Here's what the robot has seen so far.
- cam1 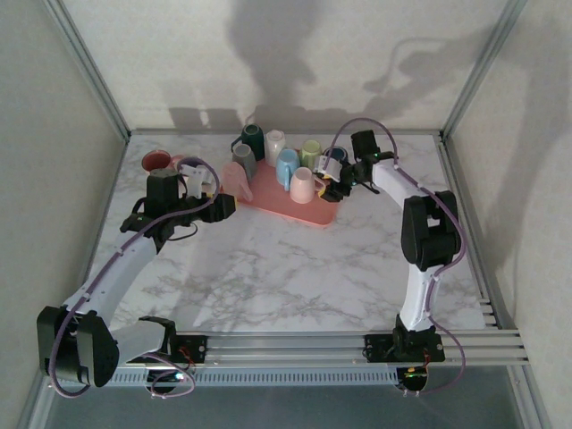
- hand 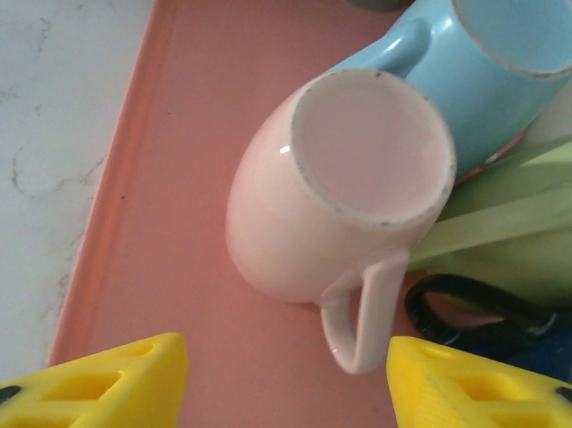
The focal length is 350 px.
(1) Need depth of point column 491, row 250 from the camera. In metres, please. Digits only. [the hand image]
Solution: 0.150
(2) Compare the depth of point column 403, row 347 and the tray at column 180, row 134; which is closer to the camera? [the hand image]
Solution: point column 403, row 347
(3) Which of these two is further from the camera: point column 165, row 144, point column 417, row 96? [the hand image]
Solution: point column 165, row 144
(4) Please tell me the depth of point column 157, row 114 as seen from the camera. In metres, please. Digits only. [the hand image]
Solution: 0.201
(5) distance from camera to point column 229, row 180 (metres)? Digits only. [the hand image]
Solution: 0.199
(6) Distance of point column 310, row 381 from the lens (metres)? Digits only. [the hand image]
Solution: 0.177
